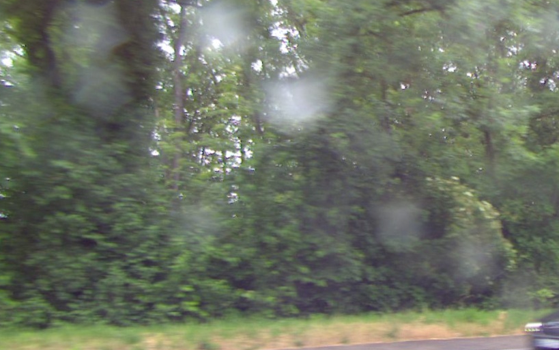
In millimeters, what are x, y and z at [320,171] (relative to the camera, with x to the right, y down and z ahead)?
(991, -52, 15818)

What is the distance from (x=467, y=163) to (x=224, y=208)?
26.4 feet

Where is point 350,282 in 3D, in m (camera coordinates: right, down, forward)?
(1.72, 2.47, 15.83)

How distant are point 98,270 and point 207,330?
125 inches

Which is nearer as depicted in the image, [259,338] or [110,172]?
[259,338]

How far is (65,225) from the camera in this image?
13685 mm

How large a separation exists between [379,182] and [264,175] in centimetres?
326

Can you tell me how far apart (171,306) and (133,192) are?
2.37 m

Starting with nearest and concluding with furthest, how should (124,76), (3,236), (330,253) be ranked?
(3,236) < (124,76) < (330,253)

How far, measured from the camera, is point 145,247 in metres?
14.3

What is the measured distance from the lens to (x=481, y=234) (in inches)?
693

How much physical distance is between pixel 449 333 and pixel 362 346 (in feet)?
6.56

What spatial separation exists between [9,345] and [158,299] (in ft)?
12.9

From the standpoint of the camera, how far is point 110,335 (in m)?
10.8

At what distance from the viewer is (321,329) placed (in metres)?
12.1

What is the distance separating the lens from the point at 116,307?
14125 millimetres

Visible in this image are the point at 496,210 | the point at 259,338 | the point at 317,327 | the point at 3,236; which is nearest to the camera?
the point at 259,338

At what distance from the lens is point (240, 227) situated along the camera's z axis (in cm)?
1481

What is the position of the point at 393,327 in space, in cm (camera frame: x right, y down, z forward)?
(221, 281, 1259)

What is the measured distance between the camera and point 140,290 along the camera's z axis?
13.9m

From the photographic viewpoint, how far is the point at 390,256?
16.4 metres

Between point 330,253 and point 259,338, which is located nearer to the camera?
point 259,338

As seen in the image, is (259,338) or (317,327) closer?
(259,338)
